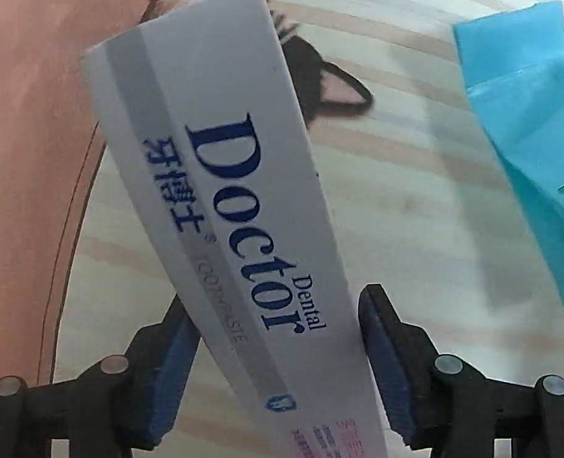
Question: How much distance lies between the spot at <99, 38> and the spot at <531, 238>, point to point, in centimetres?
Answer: They're about 34.1 cm apart.

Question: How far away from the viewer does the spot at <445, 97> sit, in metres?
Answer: The spot at <445, 97> sits about 0.226 m away.

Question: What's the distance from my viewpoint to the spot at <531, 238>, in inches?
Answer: Its depth is about 8.4 in.

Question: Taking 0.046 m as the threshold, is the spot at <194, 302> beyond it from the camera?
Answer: yes

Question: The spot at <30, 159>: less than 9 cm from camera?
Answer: no

